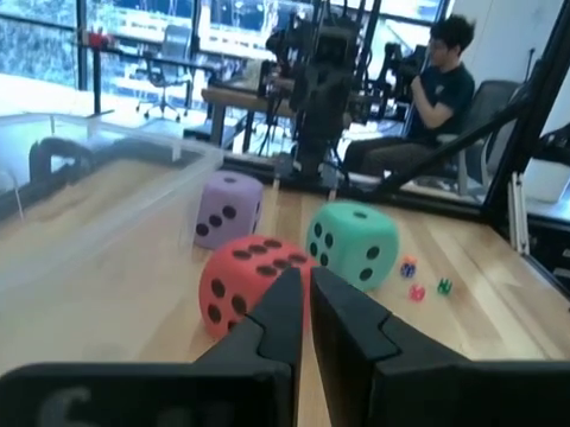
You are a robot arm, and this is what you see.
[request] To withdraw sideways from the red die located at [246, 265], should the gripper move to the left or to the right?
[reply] right
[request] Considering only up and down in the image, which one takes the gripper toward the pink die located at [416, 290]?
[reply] down
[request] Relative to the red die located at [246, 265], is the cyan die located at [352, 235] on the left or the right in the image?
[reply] right
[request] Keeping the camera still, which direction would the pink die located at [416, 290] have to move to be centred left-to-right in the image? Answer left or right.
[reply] left
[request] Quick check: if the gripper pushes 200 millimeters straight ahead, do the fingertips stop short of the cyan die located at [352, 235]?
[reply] yep
